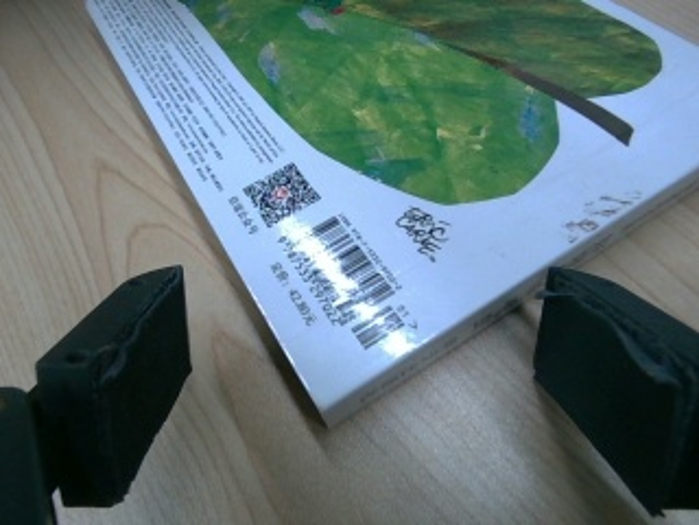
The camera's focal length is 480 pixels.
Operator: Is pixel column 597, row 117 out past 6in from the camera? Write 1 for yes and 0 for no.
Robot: 0
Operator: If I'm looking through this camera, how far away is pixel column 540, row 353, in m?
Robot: 0.095m
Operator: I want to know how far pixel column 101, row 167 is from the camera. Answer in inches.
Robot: 5.6in
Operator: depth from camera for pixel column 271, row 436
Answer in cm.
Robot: 10.1cm
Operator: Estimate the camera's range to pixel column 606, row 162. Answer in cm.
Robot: 10.2cm
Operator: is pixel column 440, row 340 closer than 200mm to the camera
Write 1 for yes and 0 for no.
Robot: 1
